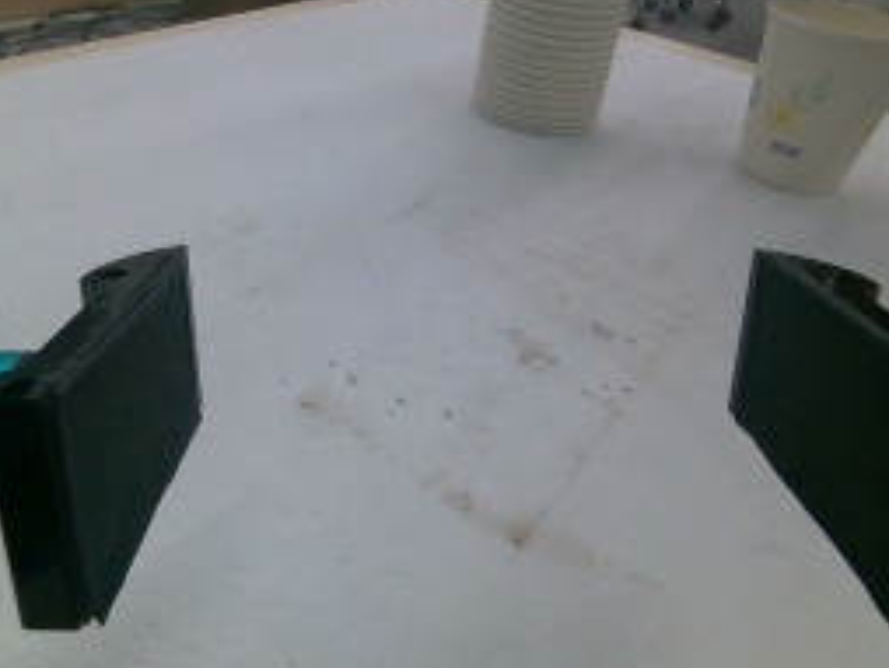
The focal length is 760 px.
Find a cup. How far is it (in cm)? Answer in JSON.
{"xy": [838, 50], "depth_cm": 33.7}
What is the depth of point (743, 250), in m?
0.326
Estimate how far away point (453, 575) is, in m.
0.177
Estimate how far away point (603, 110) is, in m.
0.457
